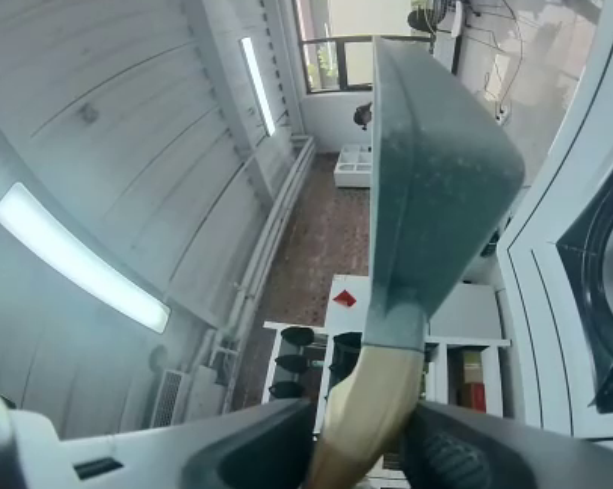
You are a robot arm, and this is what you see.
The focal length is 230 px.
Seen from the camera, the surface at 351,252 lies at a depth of 290 cm.
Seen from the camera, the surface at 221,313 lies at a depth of 261 cm.
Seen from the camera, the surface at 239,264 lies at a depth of 302 cm.
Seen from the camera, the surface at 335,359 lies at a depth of 160 cm.
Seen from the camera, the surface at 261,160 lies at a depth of 343 cm.
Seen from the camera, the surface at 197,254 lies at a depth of 232 cm.
